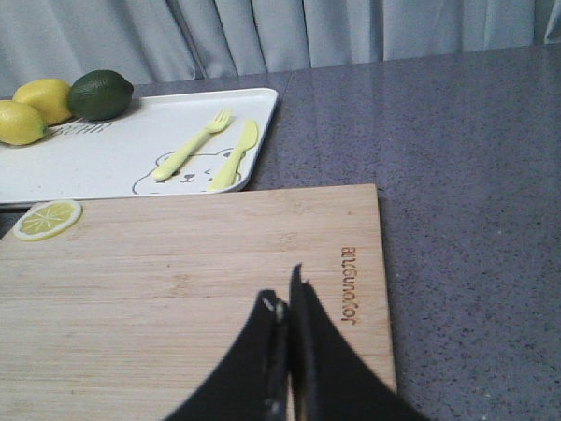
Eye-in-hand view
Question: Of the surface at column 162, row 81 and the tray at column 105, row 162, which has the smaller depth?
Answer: Looks like the tray at column 105, row 162.

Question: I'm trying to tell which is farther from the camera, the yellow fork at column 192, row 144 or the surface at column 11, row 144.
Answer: I'd go with the surface at column 11, row 144.

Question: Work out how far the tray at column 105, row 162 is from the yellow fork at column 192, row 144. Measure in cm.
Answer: Just about 10.6 centimeters.

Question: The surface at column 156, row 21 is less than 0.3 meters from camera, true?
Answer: no

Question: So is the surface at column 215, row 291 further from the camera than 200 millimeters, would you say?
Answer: yes

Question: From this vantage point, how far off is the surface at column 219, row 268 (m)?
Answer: Roughly 0.338 meters.

